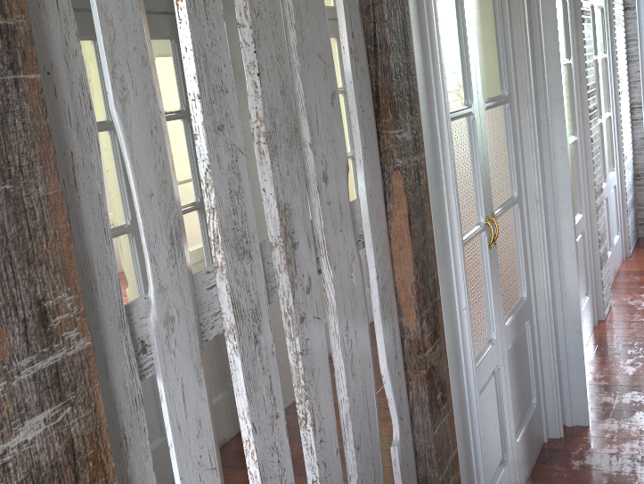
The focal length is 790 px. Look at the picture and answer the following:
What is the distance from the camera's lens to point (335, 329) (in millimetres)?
1718

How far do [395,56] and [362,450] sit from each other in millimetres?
949

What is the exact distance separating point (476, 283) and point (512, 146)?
0.74 m

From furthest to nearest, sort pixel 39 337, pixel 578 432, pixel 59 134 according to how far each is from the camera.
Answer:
pixel 578 432
pixel 59 134
pixel 39 337

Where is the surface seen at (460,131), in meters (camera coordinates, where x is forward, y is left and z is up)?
(2.59, -0.46, 0.37)

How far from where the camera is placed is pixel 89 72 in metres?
4.70

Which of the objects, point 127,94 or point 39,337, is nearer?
point 39,337

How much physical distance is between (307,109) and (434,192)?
0.65m

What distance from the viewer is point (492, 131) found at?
2.93m

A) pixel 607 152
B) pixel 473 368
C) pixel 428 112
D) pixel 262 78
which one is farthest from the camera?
pixel 607 152

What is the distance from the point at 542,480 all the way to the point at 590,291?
5.98ft

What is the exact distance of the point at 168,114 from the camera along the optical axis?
11.9 feet

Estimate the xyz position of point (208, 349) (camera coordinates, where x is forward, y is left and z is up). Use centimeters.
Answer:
(387, 55, -52)

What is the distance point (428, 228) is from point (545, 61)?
1.51m

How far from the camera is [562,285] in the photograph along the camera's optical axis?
3.46m

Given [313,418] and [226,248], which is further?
[313,418]

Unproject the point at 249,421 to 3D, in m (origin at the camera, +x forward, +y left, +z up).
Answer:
(1.41, 0.13, -0.31)

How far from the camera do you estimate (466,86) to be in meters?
2.66

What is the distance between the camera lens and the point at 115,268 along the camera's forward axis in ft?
3.64

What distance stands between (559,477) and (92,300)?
8.57 feet

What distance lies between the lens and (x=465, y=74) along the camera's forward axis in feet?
8.71

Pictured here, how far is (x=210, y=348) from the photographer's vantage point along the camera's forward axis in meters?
3.88

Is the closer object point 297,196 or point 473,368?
point 297,196
